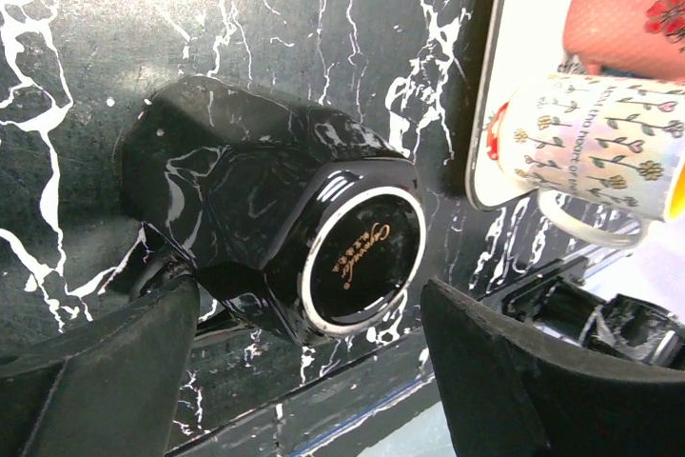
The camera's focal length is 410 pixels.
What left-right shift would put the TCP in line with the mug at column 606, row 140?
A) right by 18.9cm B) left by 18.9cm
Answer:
A
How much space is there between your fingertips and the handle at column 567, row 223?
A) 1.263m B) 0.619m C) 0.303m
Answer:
C
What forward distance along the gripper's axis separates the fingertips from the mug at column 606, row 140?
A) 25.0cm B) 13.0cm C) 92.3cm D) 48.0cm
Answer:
B
